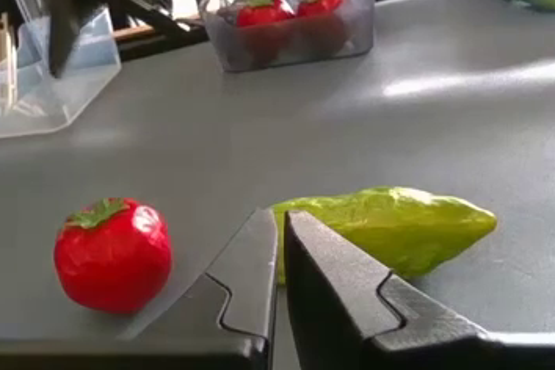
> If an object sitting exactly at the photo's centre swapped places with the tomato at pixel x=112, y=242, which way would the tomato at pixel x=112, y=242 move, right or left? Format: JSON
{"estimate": "right"}
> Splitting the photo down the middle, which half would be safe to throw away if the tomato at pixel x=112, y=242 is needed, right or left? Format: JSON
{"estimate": "right"}
